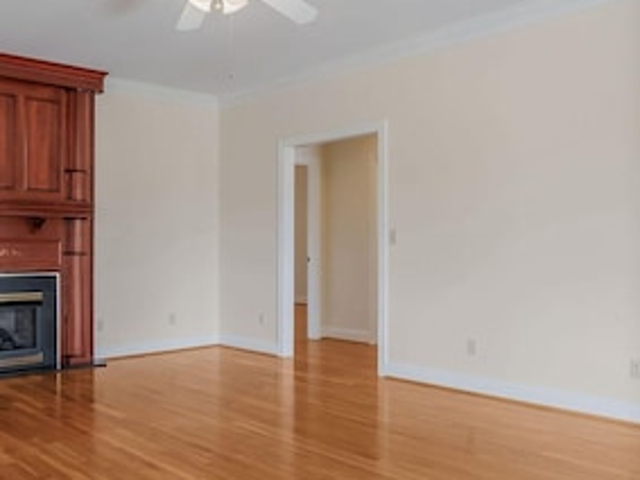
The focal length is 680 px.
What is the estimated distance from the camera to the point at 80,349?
589 cm

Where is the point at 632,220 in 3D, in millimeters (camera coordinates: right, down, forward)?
(1866, -114, 4153)

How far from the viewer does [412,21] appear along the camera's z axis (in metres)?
4.88

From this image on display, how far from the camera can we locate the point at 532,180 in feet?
15.1

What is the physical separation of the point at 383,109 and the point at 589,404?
270cm

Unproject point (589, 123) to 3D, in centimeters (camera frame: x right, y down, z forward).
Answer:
(168, -73, 433)

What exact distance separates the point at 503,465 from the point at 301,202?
6517 mm

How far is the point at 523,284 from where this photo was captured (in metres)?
4.64

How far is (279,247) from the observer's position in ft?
21.3

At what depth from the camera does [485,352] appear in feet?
15.9

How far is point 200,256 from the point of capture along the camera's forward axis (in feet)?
23.2

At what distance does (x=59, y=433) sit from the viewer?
12.4ft

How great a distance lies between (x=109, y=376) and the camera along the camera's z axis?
5447 mm

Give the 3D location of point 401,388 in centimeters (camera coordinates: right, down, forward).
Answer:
(60, 111, 506)

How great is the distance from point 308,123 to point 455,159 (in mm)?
1670

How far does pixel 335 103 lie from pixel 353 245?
2.29 metres

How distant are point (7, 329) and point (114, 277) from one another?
1134mm

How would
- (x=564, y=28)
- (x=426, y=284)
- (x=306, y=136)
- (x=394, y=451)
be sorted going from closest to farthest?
(x=394, y=451)
(x=564, y=28)
(x=426, y=284)
(x=306, y=136)

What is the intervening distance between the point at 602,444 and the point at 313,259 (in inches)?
185

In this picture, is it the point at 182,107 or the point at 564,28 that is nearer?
the point at 564,28

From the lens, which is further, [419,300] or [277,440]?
[419,300]

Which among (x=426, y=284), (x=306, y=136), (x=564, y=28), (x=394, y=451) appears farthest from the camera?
(x=306, y=136)
